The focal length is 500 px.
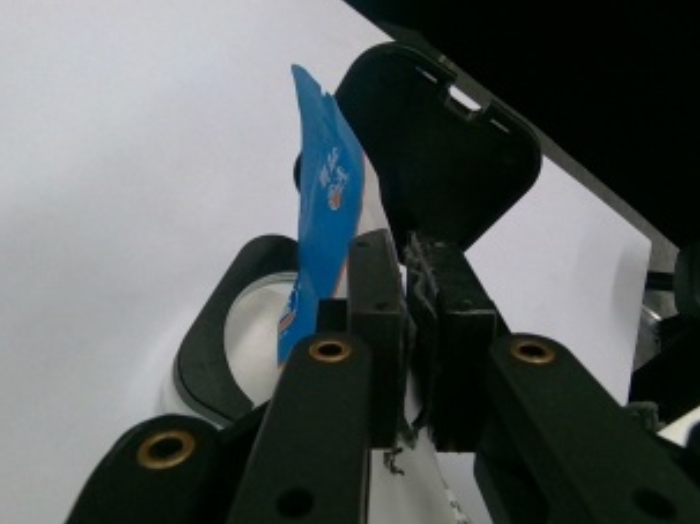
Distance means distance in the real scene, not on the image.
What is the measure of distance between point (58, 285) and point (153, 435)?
0.684 feet

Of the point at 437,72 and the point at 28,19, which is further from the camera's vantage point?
the point at 28,19

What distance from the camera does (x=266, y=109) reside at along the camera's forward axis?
0.333m

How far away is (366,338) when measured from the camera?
0.269 ft

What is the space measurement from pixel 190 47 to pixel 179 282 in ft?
0.554

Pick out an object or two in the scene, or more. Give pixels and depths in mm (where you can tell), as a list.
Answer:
- pouch (322, 208)
- lid (437, 151): 174 mm

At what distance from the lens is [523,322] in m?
0.344

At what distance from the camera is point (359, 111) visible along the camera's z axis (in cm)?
17.6

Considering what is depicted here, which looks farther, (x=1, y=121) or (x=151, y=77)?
(x=151, y=77)

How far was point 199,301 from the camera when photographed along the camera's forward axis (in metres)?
0.259

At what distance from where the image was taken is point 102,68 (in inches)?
11.63

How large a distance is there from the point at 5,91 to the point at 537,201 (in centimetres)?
36.5

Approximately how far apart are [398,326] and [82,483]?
19.0cm

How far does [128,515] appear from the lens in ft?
0.159

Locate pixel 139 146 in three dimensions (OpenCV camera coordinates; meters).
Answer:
(-0.119, -0.065, 0.284)

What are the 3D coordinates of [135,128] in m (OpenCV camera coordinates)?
(-0.123, -0.077, 0.287)

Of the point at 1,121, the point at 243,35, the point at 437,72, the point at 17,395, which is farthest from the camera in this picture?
the point at 243,35

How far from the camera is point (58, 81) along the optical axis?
0.919ft
